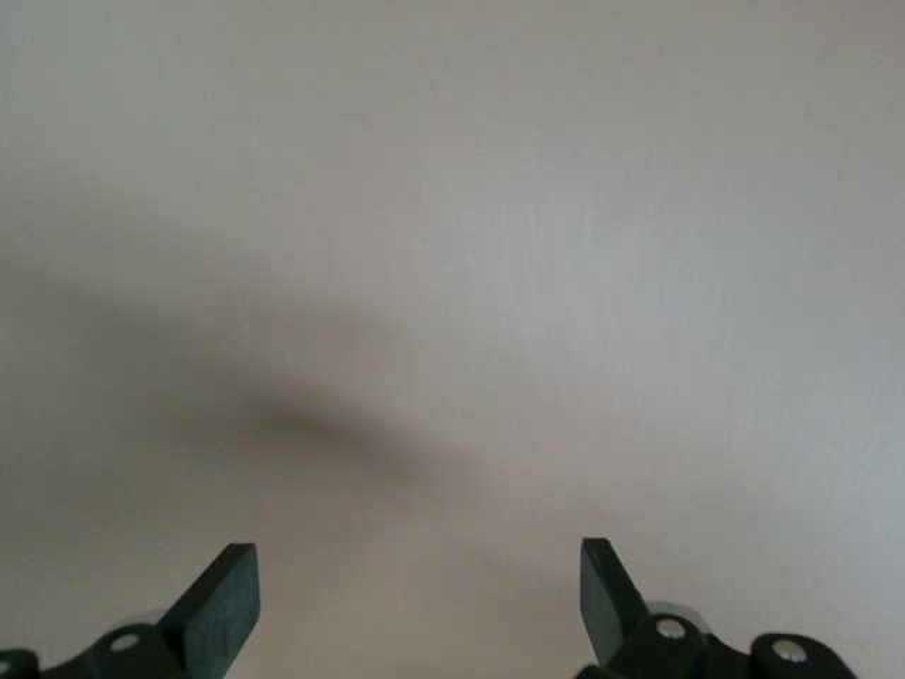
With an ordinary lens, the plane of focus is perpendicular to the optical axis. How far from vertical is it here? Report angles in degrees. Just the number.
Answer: 79
